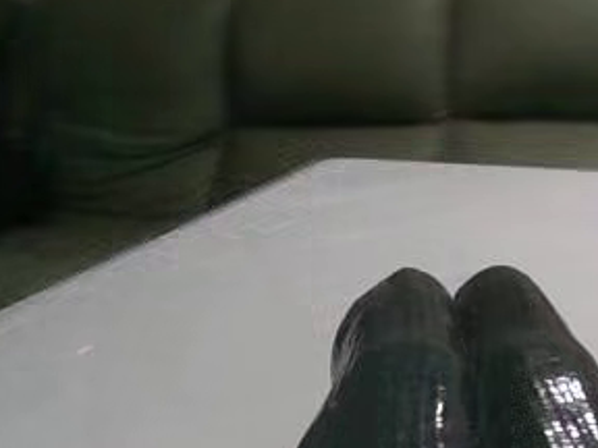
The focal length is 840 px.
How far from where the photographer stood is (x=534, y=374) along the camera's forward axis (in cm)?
6.9

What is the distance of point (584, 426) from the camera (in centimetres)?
6.4

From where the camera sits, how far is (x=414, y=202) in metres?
0.778

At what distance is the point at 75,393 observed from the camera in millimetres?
418

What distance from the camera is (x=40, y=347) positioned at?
472mm

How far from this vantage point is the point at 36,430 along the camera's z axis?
387 millimetres

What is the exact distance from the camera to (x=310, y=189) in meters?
0.824

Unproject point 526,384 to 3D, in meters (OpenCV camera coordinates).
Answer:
(0.019, 0.013, 0.068)

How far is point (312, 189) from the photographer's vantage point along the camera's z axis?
2.702 feet

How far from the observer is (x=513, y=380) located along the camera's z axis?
0.227 ft
